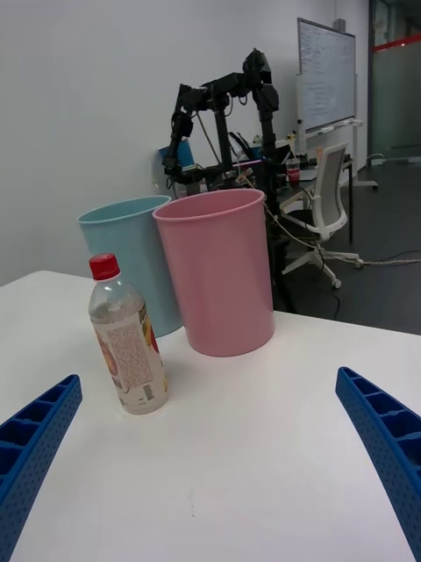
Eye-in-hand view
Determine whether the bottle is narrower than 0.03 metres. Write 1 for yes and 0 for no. 0
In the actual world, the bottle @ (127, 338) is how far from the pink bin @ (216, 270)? 0.147 metres.
